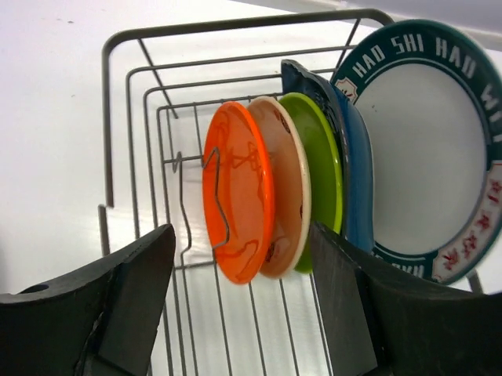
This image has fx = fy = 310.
The remaining forward travel before the fingers are even with the orange plate at (245, 182) is 6.7 cm.
The left/right gap between the gripper fingers and the lime green plate at (311, 123) measures 4.7 cm to the right.
